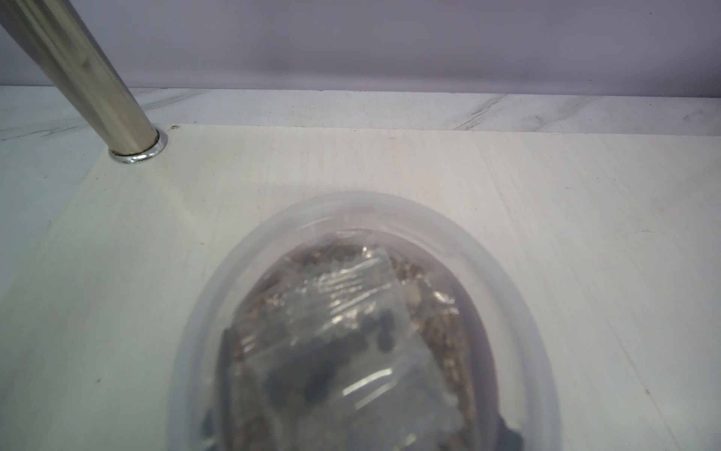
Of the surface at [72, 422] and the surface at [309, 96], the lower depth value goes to the surface at [72, 422].
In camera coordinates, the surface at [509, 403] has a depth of 4 in.
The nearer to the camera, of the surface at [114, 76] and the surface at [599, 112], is the surface at [114, 76].
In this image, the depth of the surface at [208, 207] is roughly 5 in.
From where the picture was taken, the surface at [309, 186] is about 6 in away.
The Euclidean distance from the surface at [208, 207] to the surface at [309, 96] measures 9 in.
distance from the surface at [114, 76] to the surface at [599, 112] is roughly 20 in
